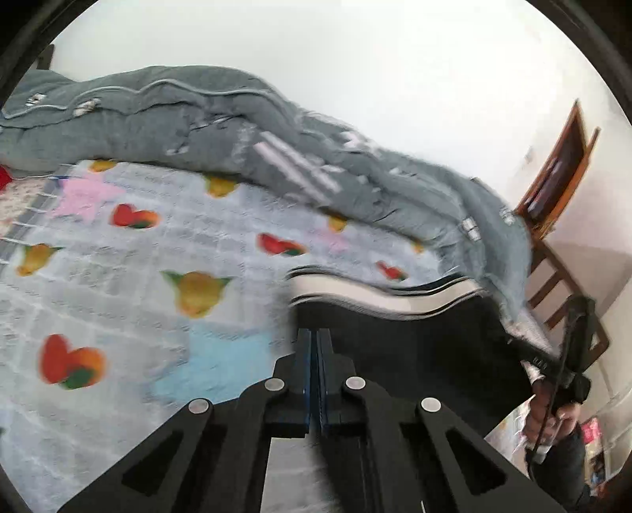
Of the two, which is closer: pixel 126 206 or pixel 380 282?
pixel 126 206

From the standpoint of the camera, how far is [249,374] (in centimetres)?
21.4

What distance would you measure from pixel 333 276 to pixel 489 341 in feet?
0.76

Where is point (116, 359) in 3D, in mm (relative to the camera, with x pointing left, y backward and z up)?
(176, -156, -78)

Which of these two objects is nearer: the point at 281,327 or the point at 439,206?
the point at 281,327

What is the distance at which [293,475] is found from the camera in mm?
155

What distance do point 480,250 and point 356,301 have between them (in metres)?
0.57

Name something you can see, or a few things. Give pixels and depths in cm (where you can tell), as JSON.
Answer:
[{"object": "grey quilt", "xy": [236, 130], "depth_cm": 35.6}, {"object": "pale sheet", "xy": [138, 276], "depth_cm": 22.6}, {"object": "wooden chair", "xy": [560, 205]}]

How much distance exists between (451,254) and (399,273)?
0.780 feet

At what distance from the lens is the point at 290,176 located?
15.74 inches

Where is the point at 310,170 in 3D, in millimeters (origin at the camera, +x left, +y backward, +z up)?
(4, -406, 183)

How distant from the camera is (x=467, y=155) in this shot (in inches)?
28.61

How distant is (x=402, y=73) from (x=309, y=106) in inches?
12.54

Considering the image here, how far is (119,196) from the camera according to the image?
283 millimetres

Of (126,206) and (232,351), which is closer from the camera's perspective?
(232,351)

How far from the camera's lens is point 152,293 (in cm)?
22.1

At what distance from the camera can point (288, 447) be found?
174mm

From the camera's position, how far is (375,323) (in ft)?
0.90
